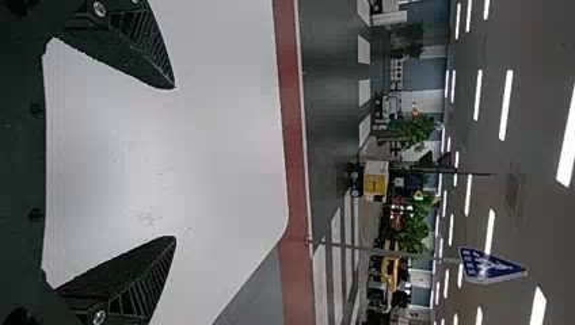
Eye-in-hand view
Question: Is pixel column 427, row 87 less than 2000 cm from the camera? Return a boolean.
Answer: true

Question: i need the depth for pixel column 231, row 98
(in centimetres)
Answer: 39.5 cm

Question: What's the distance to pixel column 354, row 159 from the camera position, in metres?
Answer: 6.105 m

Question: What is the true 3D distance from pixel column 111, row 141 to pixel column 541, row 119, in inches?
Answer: 200.7 in

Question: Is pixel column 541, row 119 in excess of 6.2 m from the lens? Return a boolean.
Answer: false

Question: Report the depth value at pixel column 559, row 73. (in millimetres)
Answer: 3534 mm

